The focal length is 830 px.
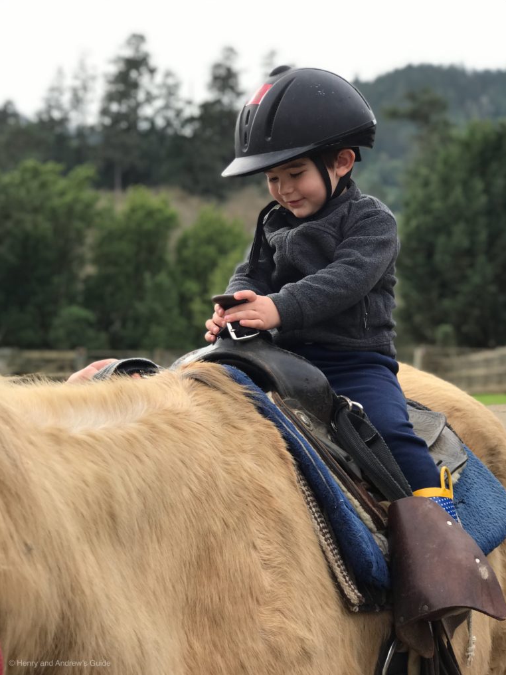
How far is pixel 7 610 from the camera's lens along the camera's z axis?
4.79 feet

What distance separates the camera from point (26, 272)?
5620 centimetres

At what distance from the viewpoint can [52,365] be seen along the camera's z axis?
108ft

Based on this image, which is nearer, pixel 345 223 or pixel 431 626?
pixel 431 626

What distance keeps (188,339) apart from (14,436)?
184 feet

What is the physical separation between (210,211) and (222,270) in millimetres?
11946

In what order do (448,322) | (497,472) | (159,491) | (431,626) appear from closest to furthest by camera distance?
1. (159,491)
2. (431,626)
3. (497,472)
4. (448,322)

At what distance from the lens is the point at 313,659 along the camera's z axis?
2070mm

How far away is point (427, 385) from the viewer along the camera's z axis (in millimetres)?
3677

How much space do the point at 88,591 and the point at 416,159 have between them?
57.2 meters

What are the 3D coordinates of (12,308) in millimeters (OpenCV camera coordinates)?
(-15754, -1896, 54669)

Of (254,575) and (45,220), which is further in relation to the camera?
(45,220)

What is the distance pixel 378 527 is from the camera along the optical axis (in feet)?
8.25

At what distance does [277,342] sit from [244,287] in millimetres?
256

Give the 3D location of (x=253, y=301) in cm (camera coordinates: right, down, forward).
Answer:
(0, -11, 258)

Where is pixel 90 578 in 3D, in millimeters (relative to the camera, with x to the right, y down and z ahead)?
(-321, 475, 1645)

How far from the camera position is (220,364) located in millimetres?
2551

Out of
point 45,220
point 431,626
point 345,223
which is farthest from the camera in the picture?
point 45,220

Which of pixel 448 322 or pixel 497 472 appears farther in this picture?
pixel 448 322

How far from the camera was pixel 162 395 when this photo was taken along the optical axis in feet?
7.34

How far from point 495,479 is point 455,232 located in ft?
121

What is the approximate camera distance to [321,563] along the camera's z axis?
225cm

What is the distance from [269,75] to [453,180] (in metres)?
40.1
